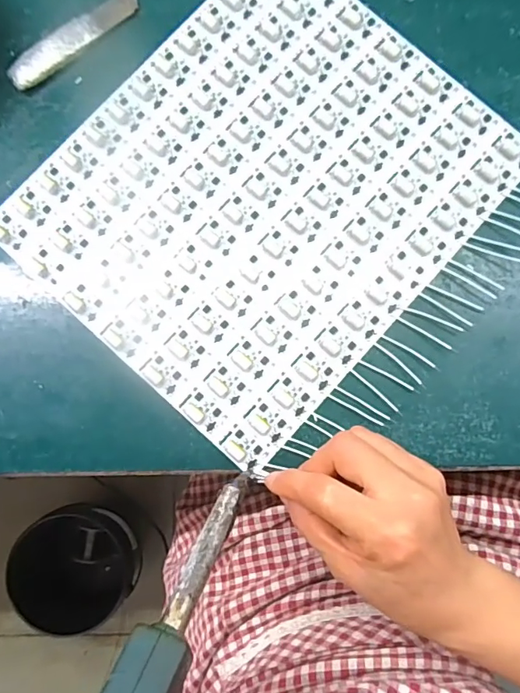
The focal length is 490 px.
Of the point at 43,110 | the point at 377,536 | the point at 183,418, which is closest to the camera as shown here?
the point at 377,536

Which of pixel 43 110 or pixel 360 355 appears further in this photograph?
pixel 43 110

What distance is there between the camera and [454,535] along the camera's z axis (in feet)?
0.83

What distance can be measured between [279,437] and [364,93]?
0.24 m

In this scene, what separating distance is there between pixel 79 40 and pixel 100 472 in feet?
0.96

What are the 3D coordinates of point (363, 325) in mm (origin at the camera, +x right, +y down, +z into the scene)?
(66, -12, 318)

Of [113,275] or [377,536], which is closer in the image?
[377,536]

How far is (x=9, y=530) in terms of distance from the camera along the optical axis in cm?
100.2

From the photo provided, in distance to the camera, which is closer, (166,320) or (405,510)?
(405,510)

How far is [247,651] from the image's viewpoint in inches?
12.79

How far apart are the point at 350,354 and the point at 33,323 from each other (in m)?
0.21

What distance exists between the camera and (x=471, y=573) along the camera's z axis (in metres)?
0.26

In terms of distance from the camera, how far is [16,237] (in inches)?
12.88

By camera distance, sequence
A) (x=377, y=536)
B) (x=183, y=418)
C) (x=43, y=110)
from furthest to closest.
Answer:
(x=43, y=110), (x=183, y=418), (x=377, y=536)

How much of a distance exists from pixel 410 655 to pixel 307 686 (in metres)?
0.07

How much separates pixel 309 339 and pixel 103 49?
0.810 feet

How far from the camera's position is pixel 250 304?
0.32 m

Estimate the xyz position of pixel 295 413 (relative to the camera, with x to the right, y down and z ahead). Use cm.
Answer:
(2.2, 4.3, 30.7)

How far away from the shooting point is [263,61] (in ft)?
1.16

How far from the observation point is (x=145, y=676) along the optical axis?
0.19 m

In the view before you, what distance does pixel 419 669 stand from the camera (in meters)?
0.28

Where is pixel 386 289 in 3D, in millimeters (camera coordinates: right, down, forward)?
(82, -36, 324)

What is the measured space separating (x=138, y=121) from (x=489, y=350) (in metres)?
0.28
